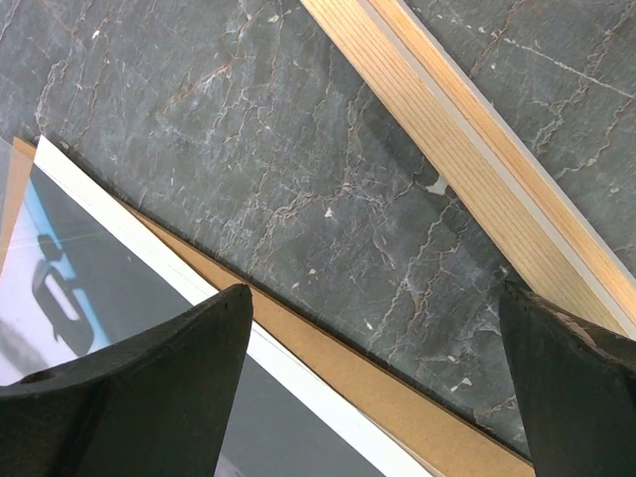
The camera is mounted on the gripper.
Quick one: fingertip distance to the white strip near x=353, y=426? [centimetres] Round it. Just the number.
7
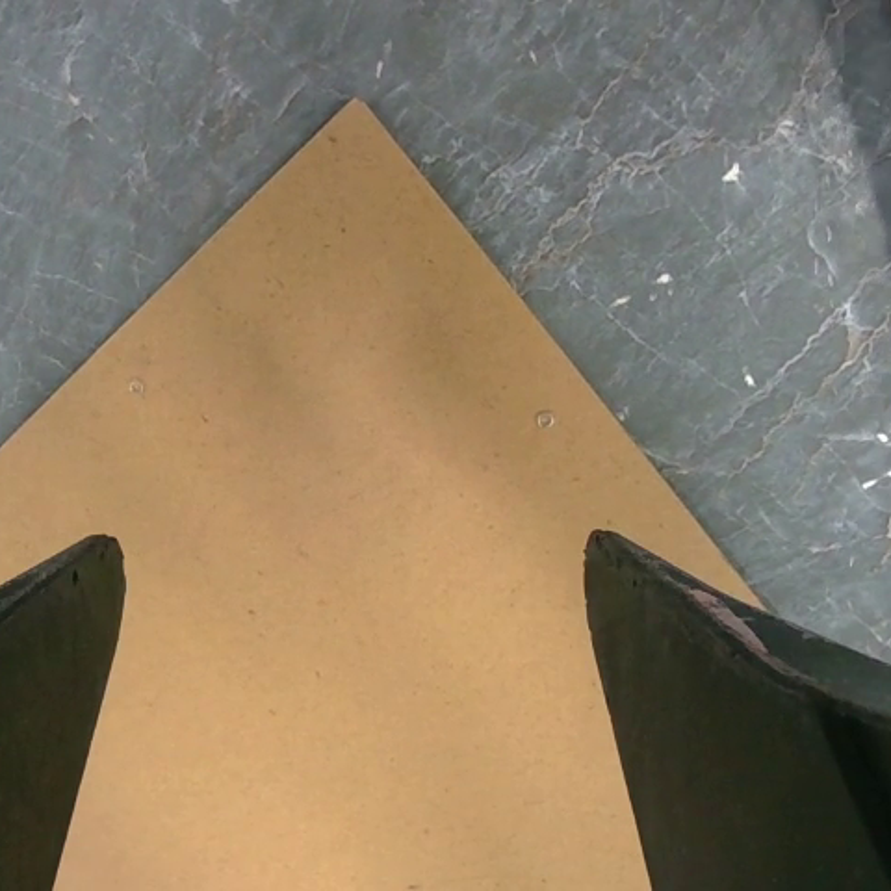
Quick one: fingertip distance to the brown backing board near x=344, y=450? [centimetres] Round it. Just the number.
7
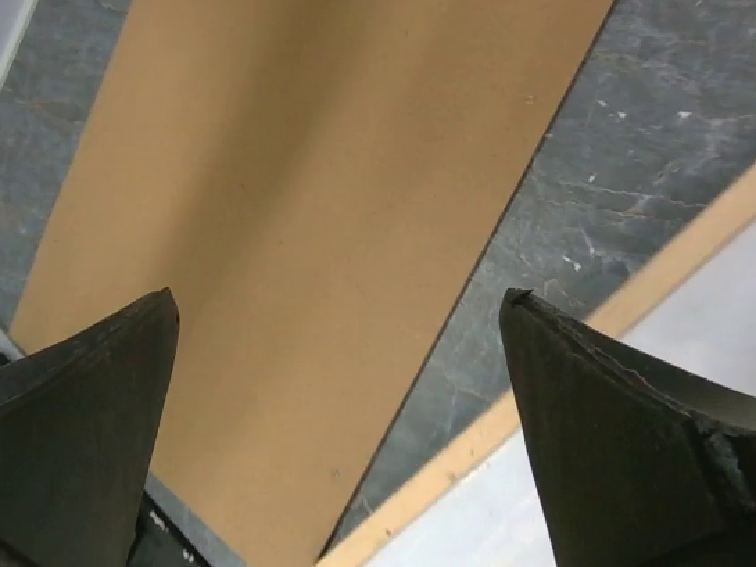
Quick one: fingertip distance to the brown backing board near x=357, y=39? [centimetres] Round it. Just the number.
23
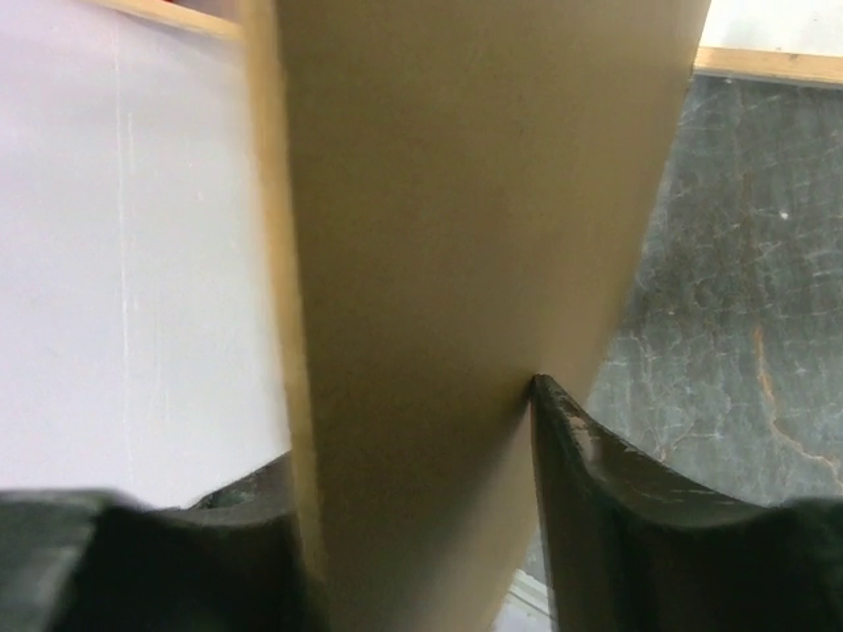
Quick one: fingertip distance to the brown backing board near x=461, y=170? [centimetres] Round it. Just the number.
8
